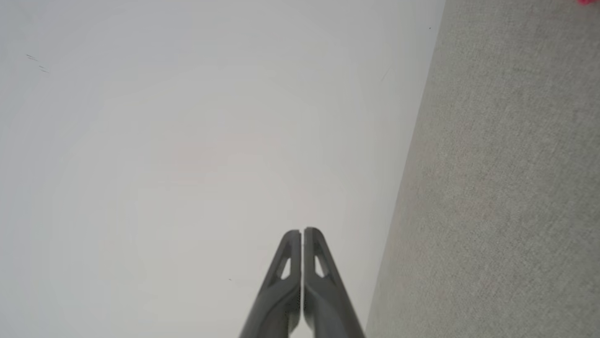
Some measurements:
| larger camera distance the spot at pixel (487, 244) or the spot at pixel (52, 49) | spot at pixel (52, 49) |
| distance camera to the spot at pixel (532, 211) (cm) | 18.0 |
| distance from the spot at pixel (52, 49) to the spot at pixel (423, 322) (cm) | 63.4 |
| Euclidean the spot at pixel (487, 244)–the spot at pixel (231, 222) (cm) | 46.7 |
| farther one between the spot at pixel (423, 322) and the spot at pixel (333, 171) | spot at pixel (333, 171) |
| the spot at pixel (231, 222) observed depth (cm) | 59.6 |
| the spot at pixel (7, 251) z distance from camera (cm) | 58.2 |
